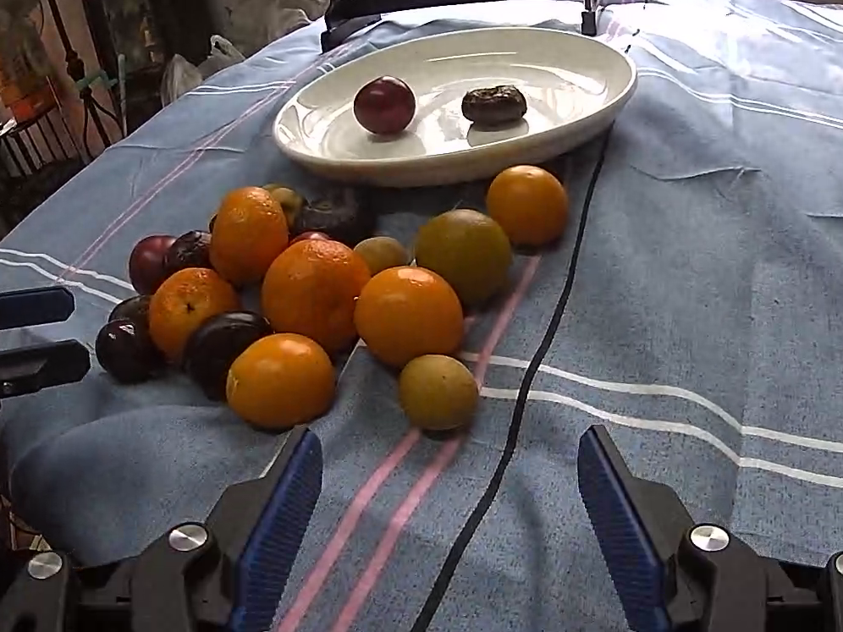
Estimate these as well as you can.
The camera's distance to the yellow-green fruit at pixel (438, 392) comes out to 0.165 m.
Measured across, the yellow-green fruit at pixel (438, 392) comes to 0.027 m.
